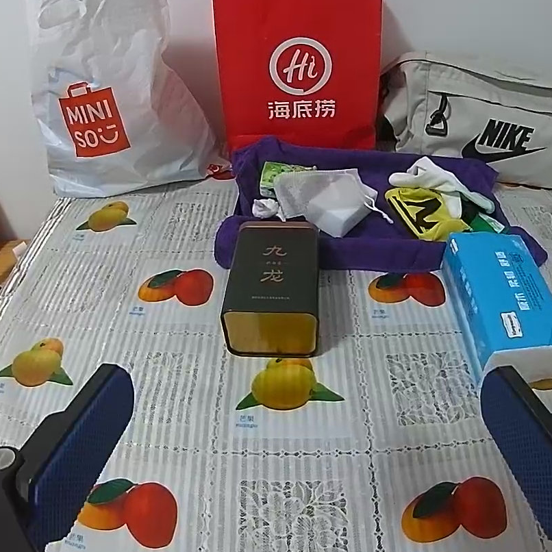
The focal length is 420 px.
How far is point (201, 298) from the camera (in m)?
0.422
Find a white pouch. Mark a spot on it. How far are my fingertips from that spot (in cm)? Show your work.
Where the fingertips would meet: at (306, 358), depth ≈ 13.1 cm
White pouch: at (315, 188), depth ≈ 49.6 cm
Ahead = object depth - fingertip depth = 49.6 - 13.1 = 36.5 cm
Right of the fingertips ≈ 0.9 cm
Down from the fingertips ≈ -10.6 cm
Total distance = √(ahead² + right² + down²) = √(36.5² + 0.9² + (-10.6)²) = 38.0 cm
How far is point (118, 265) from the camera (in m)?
0.459
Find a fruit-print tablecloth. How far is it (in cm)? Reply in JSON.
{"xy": [301, 500], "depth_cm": 26.7}
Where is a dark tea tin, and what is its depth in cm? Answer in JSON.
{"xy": [272, 291], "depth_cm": 34.7}
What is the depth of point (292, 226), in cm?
41.5
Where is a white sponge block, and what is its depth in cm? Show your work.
Location: (340, 216)
Opposite edges: (277, 203), (373, 203)
Apparent span = 373 - 277 = 96 px
Actual span ≈ 11.2 cm
Distance from the camera = focal length · actual span / apparent span = 420 · 11.2 / 96 = 49.0 cm
